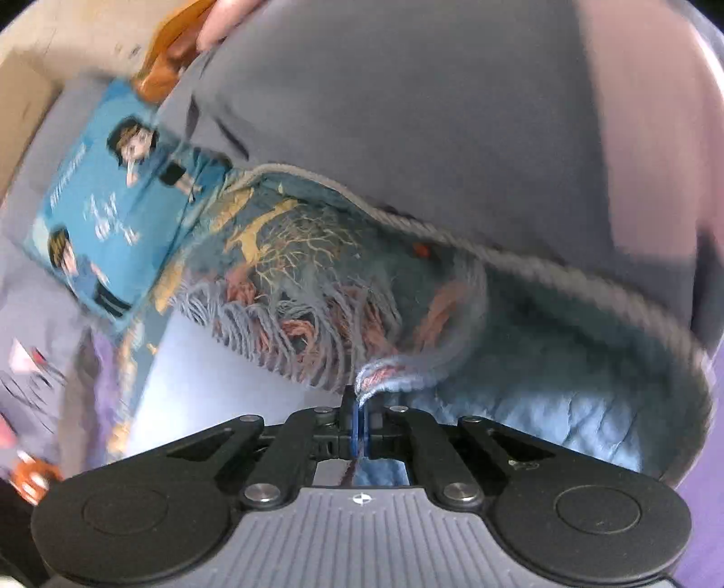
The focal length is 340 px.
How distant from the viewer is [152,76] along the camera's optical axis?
15.90 inches

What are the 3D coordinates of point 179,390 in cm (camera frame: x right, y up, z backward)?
(-17.3, -6.8, -27.3)

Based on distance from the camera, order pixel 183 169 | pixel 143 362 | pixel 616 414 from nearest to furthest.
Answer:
1. pixel 616 414
2. pixel 143 362
3. pixel 183 169

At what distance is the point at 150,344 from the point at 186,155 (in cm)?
32.9

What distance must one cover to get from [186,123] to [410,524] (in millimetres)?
492

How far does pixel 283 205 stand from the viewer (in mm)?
309

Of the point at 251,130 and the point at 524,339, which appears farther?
the point at 251,130

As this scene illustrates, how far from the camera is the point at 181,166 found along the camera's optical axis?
0.465 metres

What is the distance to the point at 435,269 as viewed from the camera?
0.567 feet

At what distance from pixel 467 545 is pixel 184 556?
0.144ft

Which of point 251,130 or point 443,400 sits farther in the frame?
point 251,130

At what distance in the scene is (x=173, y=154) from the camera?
18.12 inches

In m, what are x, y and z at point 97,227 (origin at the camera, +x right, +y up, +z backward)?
(-0.474, 0.160, -0.436)

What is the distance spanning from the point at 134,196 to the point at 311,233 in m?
0.424

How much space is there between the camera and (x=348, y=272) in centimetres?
20.7

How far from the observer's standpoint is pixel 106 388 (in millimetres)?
431

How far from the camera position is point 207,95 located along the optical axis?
0.262 metres
